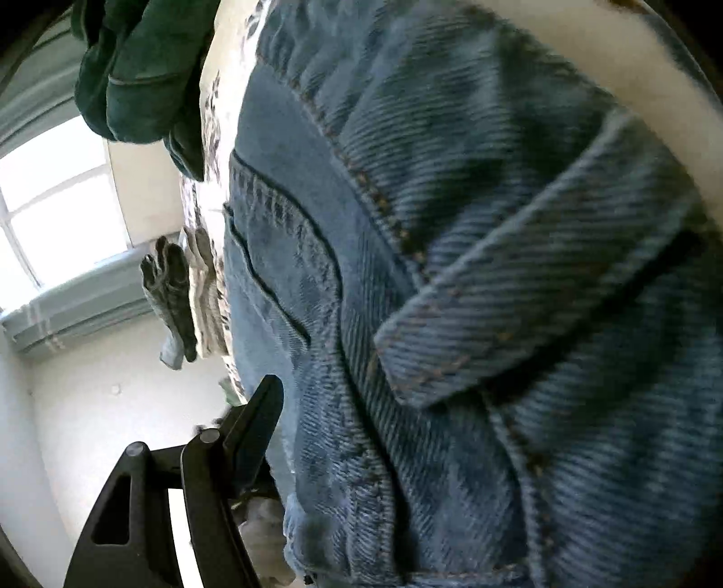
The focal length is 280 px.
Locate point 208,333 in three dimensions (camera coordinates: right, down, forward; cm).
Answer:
(-51.3, 9.2, 83.7)

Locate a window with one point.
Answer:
[49, 217]

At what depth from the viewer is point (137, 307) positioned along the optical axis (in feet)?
7.10

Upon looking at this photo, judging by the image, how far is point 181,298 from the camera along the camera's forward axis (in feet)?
2.41

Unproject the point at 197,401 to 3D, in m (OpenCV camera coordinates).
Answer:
(-1.465, 0.855, 2.079)

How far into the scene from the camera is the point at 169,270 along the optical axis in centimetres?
68.4

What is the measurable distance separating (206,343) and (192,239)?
1.240 feet

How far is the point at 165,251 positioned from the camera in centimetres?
66.8

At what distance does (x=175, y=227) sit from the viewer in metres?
2.09

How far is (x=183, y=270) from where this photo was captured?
28.14 inches

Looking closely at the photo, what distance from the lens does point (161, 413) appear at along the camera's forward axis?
1910 mm

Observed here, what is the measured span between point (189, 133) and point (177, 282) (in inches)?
17.07

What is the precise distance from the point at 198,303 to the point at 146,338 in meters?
2.25

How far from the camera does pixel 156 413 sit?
1891 mm
